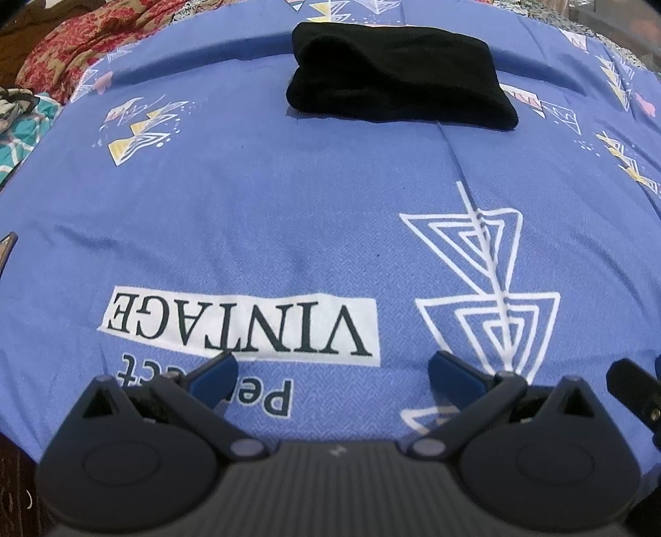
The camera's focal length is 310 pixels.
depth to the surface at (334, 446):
0.060 m.
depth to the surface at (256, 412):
0.123 m.
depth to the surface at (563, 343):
0.131 m.
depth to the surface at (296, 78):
0.234 m.
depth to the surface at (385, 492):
0.046 m.
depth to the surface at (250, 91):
0.301 m.
